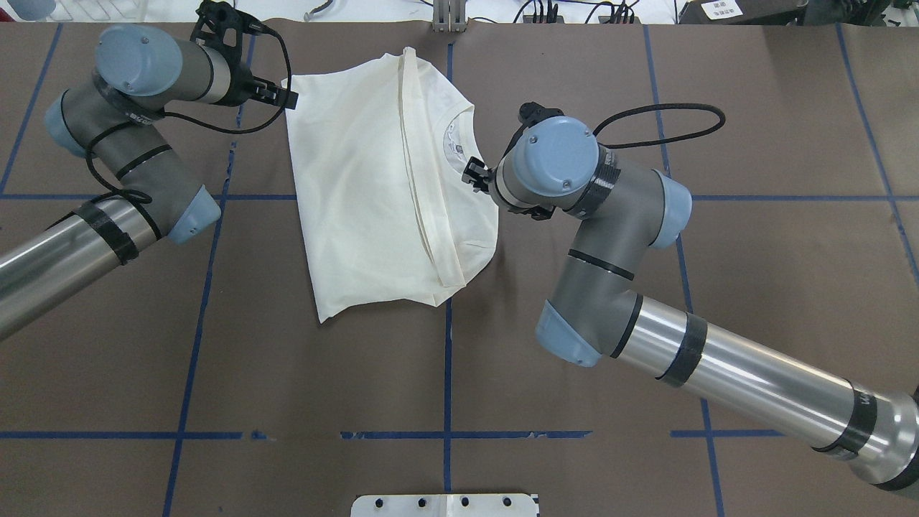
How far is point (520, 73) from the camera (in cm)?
99.6
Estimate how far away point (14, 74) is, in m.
0.98
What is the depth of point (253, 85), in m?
0.74
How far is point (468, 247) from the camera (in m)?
0.86
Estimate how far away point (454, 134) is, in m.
0.94
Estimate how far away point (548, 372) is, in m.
0.79
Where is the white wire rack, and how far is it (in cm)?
(65, 11), 115.7 cm
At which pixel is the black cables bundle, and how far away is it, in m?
(622, 11), 1.127 m
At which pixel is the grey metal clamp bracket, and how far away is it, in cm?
(448, 16), 99.0 cm
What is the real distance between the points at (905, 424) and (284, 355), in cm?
76.6
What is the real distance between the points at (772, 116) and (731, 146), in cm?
11.9
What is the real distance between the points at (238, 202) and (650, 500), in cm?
82.5
